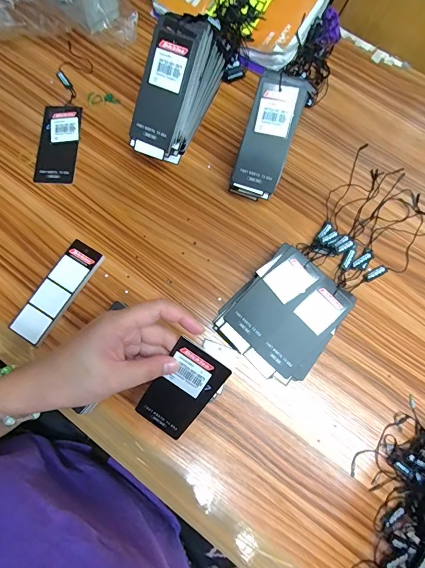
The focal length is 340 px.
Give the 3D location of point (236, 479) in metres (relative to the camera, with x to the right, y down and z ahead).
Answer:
(0.024, 0.196, 0.342)

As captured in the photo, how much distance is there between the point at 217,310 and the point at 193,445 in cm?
14.2

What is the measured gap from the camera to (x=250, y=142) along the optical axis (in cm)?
36.9

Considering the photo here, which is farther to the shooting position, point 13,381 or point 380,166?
point 380,166

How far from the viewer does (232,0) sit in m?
0.467

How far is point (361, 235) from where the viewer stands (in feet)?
1.324

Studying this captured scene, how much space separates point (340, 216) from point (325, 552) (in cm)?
35.2

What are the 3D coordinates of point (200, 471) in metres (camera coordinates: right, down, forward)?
(-0.012, 0.189, 0.344)

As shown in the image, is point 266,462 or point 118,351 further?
point 266,462

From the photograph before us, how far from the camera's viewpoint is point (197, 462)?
0.346 m

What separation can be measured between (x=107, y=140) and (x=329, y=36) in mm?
335

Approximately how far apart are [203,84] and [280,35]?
6.23 inches

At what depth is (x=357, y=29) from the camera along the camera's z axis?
0.481 metres

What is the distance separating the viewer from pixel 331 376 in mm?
367

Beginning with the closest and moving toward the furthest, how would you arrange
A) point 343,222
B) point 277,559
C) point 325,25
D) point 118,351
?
1. point 118,351
2. point 277,559
3. point 343,222
4. point 325,25

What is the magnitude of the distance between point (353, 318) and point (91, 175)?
1.163 ft

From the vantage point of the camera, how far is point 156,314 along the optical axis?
0.257 meters

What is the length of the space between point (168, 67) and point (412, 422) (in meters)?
0.447

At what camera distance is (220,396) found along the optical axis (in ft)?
1.175

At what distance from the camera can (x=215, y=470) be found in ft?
1.128

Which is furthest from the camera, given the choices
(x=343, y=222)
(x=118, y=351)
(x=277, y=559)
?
(x=343, y=222)

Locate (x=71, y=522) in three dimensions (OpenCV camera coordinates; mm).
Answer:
(-100, 168, 240)
